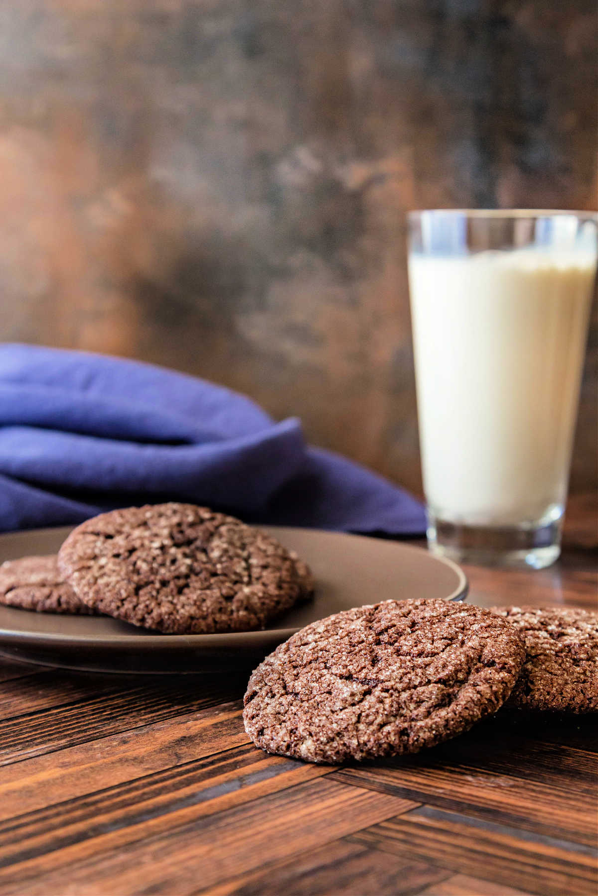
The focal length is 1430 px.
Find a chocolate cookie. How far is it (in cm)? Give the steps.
Position in the image: (383, 681)
Edges: (243, 716), (523, 646)
Size in the image = √((523 - 243)² + (716 - 646)²) = 289 px
True size ≈ 8.1 cm
Depth = focal length · true size / size in the image = 1430 · 8.1 / 289 = 40.1 cm
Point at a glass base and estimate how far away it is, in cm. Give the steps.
Position in the image: (498, 541)
Edges: (428, 541), (558, 541)
Size in the image = 558 - 428 = 130 px
True size ≈ 5.6 cm
Depth = focal length · true size / size in the image = 1430 · 5.6 / 130 = 61.6 cm
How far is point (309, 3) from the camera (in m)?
0.809
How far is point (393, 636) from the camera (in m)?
0.411
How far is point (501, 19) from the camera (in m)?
0.827
